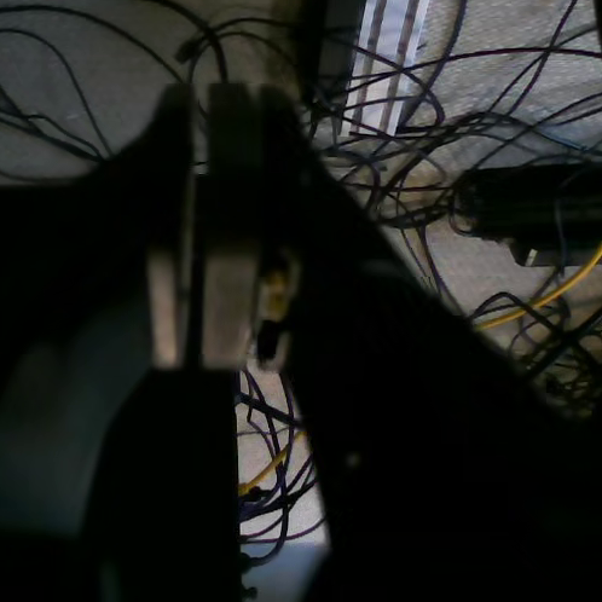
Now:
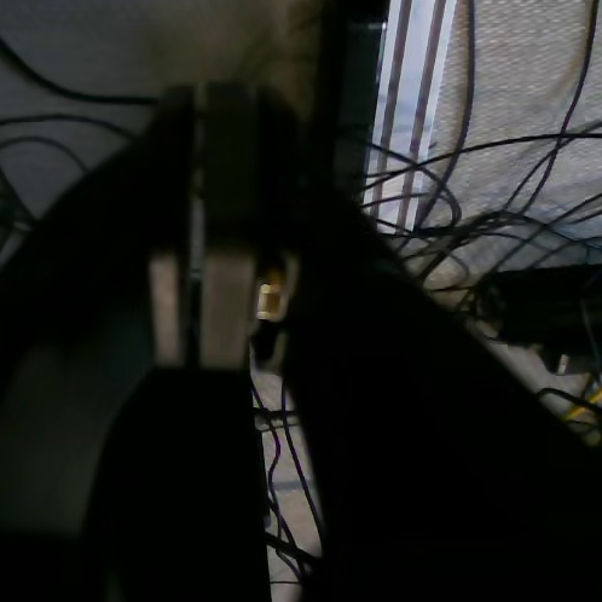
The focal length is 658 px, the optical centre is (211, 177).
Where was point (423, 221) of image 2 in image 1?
[406, 122]
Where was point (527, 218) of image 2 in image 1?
[512, 119]
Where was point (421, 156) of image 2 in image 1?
[408, 59]
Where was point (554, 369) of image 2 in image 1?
[522, 261]
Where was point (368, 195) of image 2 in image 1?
[351, 97]
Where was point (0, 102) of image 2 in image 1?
out of view
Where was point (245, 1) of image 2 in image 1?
out of view
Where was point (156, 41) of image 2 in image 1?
out of view
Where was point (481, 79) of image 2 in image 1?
out of view
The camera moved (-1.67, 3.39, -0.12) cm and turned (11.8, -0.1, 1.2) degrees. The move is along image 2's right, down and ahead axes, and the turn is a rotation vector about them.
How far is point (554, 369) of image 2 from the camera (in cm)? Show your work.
In image 1: (522, 261)
Lens distortion: small
Corrected for the turn = (522, 261) rotated by (-11.8, 0.1, -1.2) degrees = (542, 398)
Shift in y = 398 - 369 = 29 px
Pixels from centre = 398 - 177 = 221 px
Depth = (focal length * move down - pixels from centre * move ahead) / shift = (658 * 3.39 - 221 * (-0.12)) / 29 = (2230.62 - (-26.52)) / 29 = 2257.14 / 29 = 77.8 cm
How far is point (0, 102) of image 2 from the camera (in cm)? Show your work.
In image 1: out of view, so can't triangulate
Depth by eye ≈ 67.2 cm
